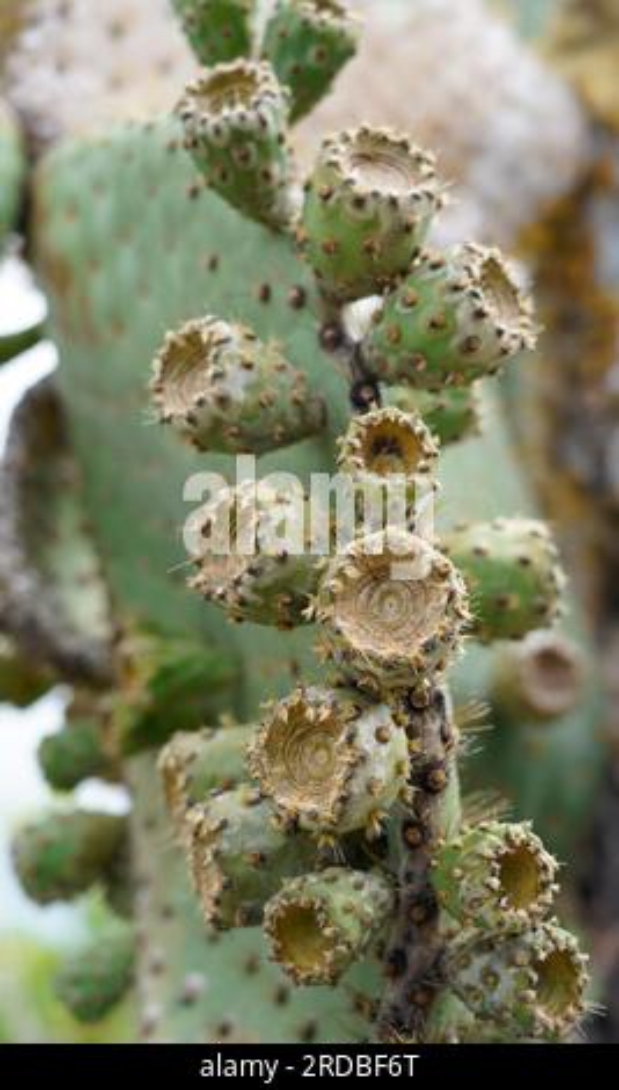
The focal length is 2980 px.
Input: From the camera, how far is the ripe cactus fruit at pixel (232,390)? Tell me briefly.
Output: 770 mm from the camera.
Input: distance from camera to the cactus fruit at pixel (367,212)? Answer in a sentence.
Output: I'd estimate 755 mm.
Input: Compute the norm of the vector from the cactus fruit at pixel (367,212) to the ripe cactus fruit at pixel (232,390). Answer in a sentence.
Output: It's about 58 mm.
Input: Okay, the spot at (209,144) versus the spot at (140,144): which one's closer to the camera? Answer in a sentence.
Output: It looks like the spot at (209,144) is nearer.
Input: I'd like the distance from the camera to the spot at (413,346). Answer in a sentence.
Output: I'd say 758 mm.
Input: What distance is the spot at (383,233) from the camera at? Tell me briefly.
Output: 758 mm.
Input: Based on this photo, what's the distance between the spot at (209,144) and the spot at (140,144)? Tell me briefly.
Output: 180 mm
